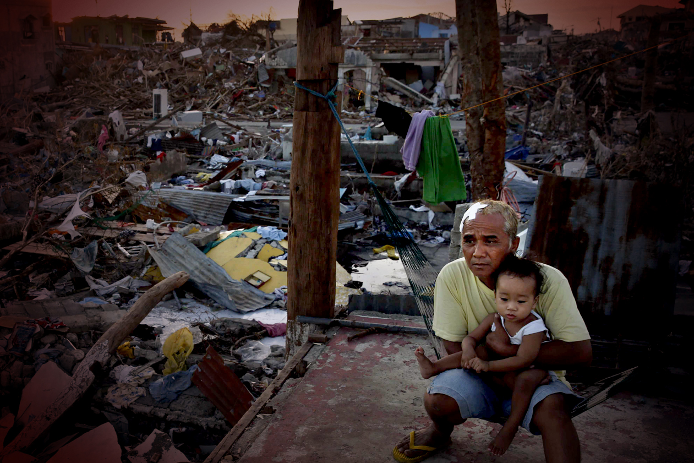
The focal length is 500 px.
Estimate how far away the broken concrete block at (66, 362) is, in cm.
383.2
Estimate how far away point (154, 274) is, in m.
6.395
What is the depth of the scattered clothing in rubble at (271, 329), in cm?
511.3
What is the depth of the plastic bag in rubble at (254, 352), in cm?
467.6
